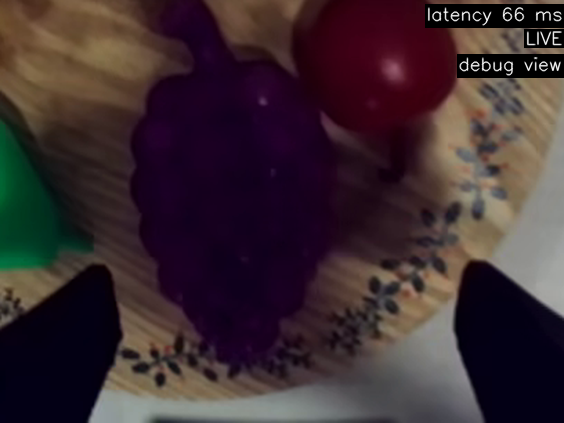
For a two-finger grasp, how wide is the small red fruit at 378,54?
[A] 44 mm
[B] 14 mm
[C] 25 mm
A
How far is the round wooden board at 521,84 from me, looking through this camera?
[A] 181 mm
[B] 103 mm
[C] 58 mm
A
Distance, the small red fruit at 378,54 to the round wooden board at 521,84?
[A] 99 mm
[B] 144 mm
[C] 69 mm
C
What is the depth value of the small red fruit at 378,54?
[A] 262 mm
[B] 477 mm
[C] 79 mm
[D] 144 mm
D
